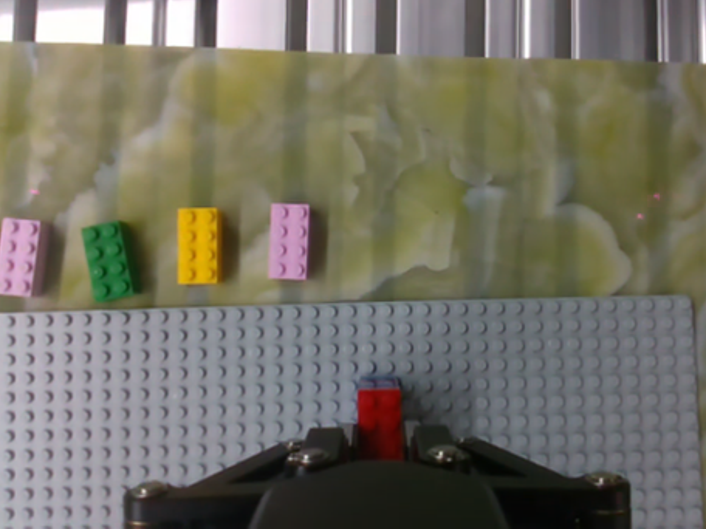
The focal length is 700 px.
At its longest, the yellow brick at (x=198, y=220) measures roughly three centimetres.
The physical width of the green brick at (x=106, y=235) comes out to two centimetres.
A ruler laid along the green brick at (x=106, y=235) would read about three centimetres.
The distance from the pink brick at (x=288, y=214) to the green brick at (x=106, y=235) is eight centimetres.
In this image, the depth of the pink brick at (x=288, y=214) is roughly twenty-nine centimetres.
